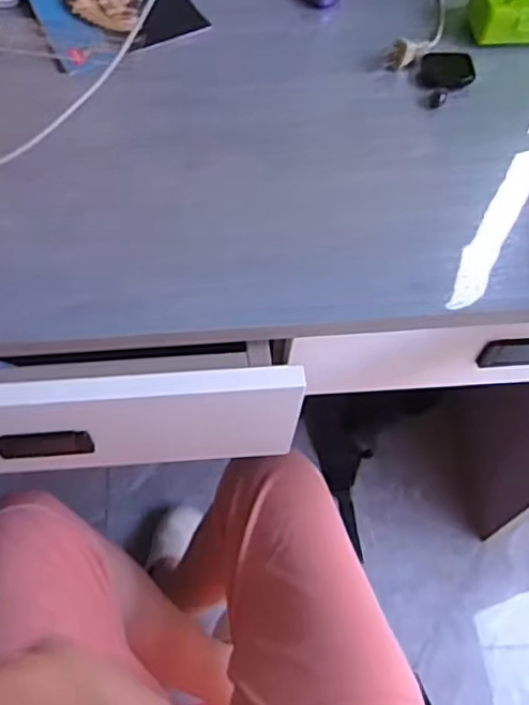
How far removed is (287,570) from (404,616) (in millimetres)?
544

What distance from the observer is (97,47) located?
0.588m

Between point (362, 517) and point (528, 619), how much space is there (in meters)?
0.305

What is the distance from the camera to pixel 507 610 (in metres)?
1.106

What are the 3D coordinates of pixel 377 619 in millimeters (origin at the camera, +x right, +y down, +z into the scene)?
(95, 241, 596)

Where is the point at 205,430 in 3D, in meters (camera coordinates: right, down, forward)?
(-0.054, 0.066, 0.537)

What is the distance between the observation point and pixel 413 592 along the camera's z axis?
1.070 m

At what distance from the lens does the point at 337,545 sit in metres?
0.631

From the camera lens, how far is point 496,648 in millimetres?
1055

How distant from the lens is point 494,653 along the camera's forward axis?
1.051 meters

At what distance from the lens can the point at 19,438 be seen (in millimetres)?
481

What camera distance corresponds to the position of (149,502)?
43.76 inches

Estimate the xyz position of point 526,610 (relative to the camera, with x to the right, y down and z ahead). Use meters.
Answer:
(0.414, 0.424, 1.115)

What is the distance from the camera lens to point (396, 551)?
1.107 m
